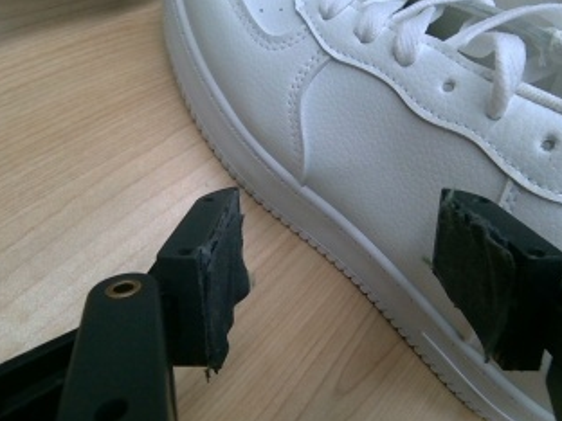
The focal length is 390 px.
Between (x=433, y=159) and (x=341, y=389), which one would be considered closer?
(x=433, y=159)

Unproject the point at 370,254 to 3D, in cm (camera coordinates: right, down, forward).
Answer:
(3.3, 1.6, 14.5)

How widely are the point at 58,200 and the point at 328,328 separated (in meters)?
0.118

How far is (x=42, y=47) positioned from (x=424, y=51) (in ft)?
0.520

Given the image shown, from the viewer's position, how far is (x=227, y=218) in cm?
9.3

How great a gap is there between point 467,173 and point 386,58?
4.5cm

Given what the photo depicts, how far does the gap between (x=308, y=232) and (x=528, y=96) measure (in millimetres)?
93

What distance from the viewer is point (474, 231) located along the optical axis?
0.265 ft

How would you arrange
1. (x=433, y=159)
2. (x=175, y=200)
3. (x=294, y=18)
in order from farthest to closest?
(x=175, y=200) > (x=294, y=18) > (x=433, y=159)

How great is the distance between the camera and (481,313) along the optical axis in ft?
0.262

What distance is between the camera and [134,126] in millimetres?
172

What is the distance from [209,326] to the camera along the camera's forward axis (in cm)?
7.8

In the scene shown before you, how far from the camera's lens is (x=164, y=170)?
0.553 feet

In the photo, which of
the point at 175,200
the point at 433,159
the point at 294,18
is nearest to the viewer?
the point at 433,159

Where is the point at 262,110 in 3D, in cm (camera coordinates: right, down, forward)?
(-0.7, -3.7, 14.5)

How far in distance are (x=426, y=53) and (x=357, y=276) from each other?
3.52 inches

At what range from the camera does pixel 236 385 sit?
0.477 ft

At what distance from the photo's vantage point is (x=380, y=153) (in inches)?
5.04

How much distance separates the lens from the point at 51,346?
0.068 metres

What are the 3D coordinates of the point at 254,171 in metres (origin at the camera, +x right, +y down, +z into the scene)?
(-0.010, -0.016, 0.161)

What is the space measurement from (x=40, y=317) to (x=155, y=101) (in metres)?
0.099

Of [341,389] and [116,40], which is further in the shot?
[116,40]

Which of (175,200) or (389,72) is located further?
(175,200)
